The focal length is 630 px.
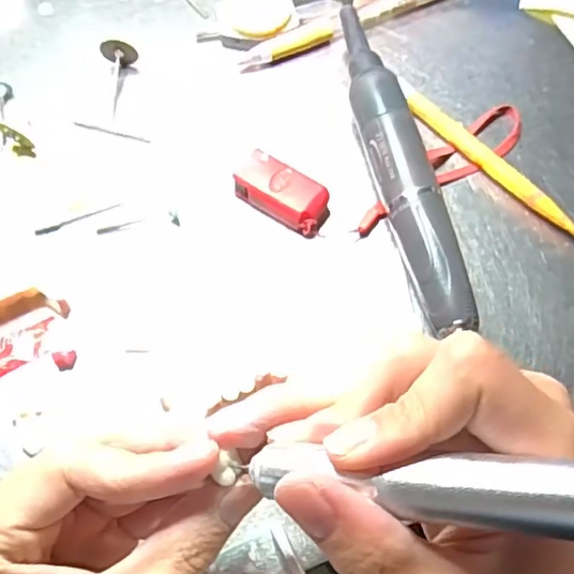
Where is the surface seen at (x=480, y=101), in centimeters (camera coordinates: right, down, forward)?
(10.4, -9.9, 34.5)

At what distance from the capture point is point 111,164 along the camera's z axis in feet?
1.070

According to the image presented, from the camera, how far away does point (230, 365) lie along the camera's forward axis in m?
0.275

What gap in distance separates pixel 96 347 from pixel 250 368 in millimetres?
68

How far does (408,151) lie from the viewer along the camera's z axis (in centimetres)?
29.8

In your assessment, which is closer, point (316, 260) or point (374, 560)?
point (374, 560)

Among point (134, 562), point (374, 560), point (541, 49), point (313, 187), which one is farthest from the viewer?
point (541, 49)

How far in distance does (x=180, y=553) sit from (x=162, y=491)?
2.0 cm

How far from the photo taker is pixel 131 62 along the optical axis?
0.351 metres

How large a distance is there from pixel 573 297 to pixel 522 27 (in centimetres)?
17.4

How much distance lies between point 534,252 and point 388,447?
182mm

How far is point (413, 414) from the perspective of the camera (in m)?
0.153

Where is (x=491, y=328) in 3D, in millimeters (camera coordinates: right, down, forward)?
(93, 19, 282)

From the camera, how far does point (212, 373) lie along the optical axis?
27.2 centimetres

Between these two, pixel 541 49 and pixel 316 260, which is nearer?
pixel 316 260

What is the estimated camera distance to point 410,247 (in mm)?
281

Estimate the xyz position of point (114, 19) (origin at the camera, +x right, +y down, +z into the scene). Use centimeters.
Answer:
(-9.9, -15.3, 37.7)

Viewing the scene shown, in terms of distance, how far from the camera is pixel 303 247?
0.304m

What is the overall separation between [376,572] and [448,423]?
4.1cm

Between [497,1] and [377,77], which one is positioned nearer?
[377,77]

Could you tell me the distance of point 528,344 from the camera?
278 mm

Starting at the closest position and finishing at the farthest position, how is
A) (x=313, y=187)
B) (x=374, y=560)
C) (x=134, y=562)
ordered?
(x=374, y=560) < (x=134, y=562) < (x=313, y=187)

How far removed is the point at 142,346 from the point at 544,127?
0.235 metres
